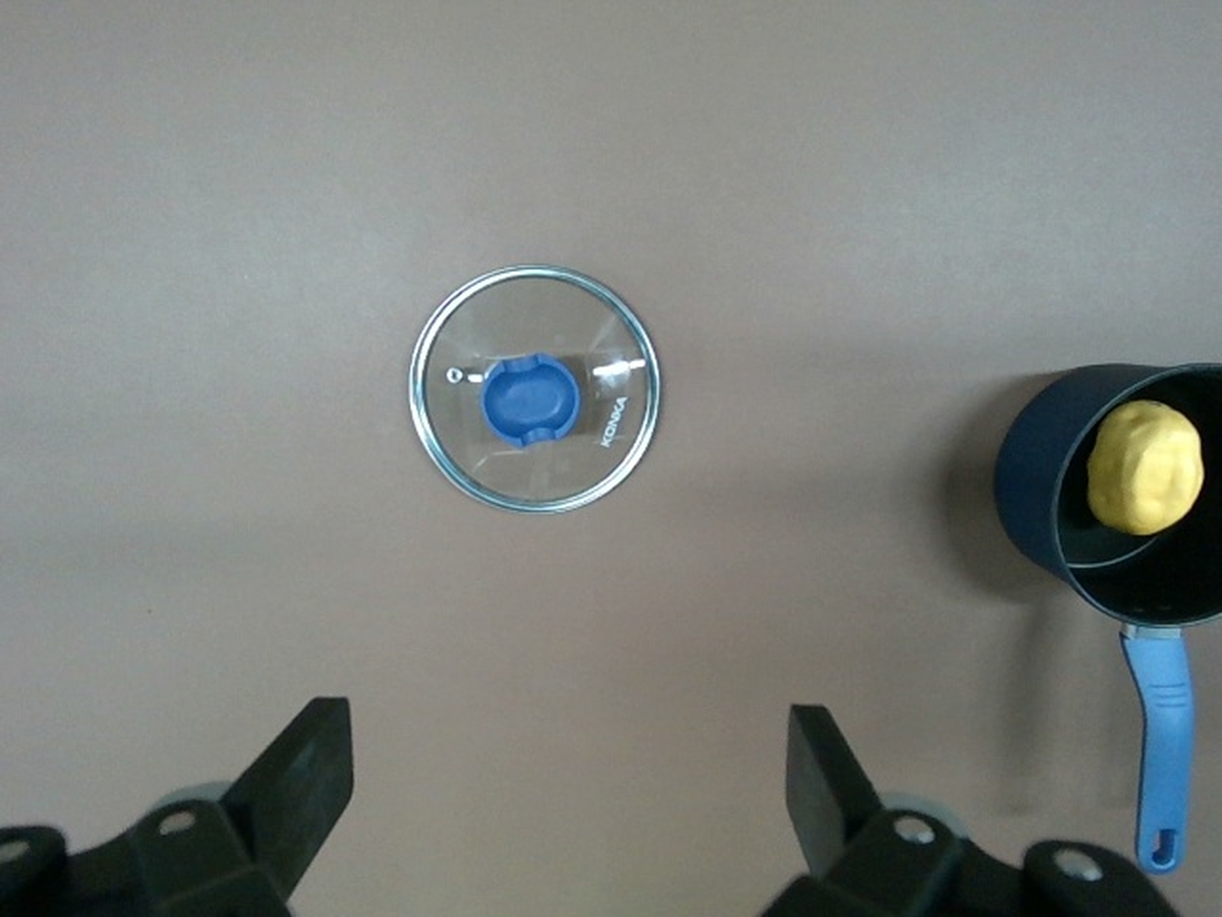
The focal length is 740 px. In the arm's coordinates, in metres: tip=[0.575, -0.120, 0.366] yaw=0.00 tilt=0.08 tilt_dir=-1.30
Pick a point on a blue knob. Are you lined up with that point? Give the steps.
Blue knob: at (531, 396)
Going straight down, the gripper lands at: (591, 469)
Error right in the picture ~ -0.035 m
Error up in the picture ~ 0.057 m
Picture right, in the arm's axes = (cos(yaw), sin(yaw)) = (cos(0.00), sin(0.00)) = (1.000, 0.000)
Picture up, in the arm's axes = (-sin(yaw), cos(yaw)) = (0.000, 1.000)
Move = error right * picture right + error up * picture up = -0.035 * (1.000, 0.000) + 0.057 * (0.000, 1.000) = (-0.035, 0.057) m
New position = tip + move = (0.575, -0.120) + (-0.035, 0.057) = (0.540, -0.063) m
Length of the move = sqrt((-0.035)**2 + 0.057**2) = 0.067 m
Lined up (within 0.02 m)? 0.067 >= 0.02, so no
